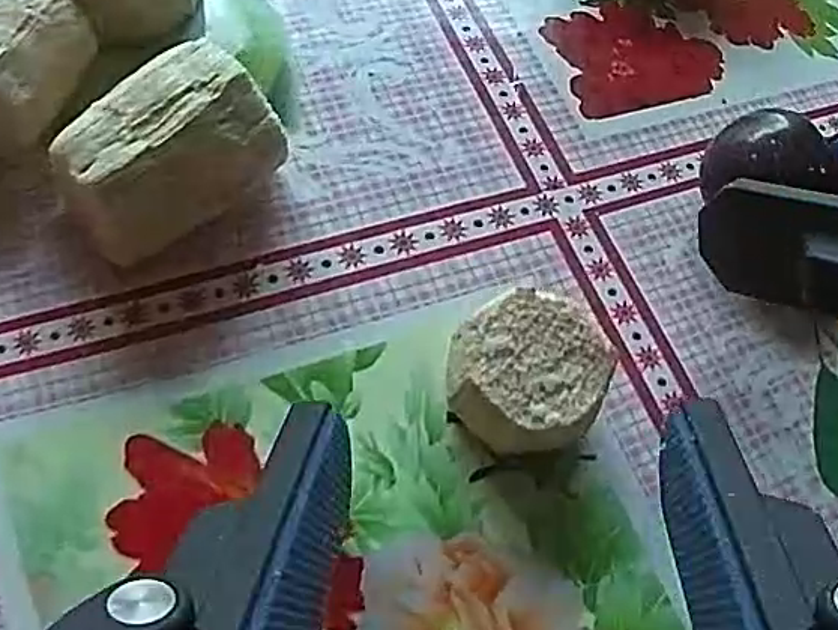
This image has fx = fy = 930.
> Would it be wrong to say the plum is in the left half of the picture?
yes
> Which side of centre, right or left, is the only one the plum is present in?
right
